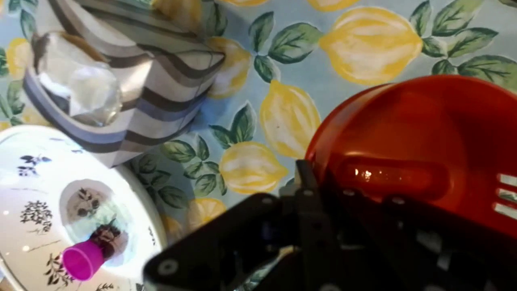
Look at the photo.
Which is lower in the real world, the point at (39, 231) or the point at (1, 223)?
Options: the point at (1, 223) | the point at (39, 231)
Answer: the point at (39, 231)
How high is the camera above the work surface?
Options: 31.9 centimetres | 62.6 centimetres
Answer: 31.9 centimetres
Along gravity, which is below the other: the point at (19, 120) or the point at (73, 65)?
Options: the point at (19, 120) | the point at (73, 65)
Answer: the point at (19, 120)
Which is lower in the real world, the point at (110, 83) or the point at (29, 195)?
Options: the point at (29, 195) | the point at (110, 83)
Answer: the point at (29, 195)
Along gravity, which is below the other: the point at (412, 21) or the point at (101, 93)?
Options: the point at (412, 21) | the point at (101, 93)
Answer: the point at (412, 21)
